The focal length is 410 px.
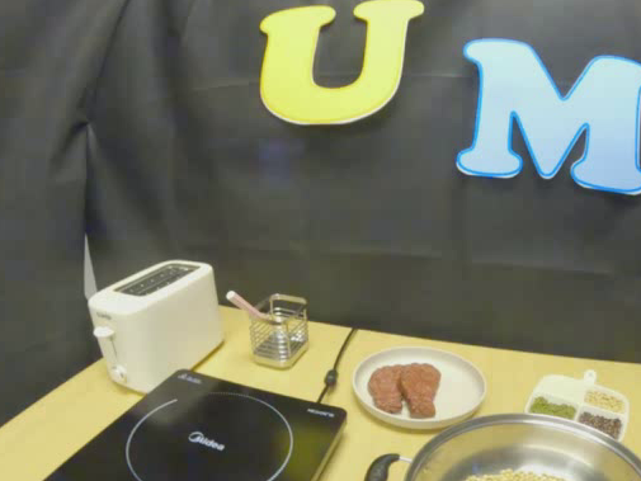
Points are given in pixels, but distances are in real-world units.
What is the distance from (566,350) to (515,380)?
0.683 ft

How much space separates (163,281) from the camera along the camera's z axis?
0.68 meters

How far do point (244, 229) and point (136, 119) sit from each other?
456mm

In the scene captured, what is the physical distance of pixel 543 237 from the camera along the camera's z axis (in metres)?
0.69

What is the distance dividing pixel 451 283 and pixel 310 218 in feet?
1.07

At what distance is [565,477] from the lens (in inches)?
13.29

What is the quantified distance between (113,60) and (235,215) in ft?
2.18

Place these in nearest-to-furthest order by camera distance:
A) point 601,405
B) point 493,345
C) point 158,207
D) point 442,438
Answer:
point 442,438, point 601,405, point 493,345, point 158,207

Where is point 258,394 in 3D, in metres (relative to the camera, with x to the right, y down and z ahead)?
(-0.094, 0.234, 0.519)

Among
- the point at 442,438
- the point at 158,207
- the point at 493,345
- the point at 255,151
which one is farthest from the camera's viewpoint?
the point at 158,207

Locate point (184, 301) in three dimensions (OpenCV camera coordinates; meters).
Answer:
(-0.233, 0.108, 0.656)

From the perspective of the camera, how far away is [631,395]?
19.76 inches

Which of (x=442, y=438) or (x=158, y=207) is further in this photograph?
(x=158, y=207)

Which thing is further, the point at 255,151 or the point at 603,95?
the point at 255,151

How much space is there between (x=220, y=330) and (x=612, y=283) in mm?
784

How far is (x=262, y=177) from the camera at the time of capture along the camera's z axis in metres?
0.86

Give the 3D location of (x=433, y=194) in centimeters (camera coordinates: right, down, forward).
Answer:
(21.3, -10.4, 75.6)

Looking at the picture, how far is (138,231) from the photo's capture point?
998 millimetres

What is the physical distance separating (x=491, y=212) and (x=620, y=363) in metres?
0.44

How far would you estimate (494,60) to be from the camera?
65.2 cm

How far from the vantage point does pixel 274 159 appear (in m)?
0.85

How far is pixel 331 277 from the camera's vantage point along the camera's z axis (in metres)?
0.86

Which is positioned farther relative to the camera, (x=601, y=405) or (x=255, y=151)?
(x=255, y=151)
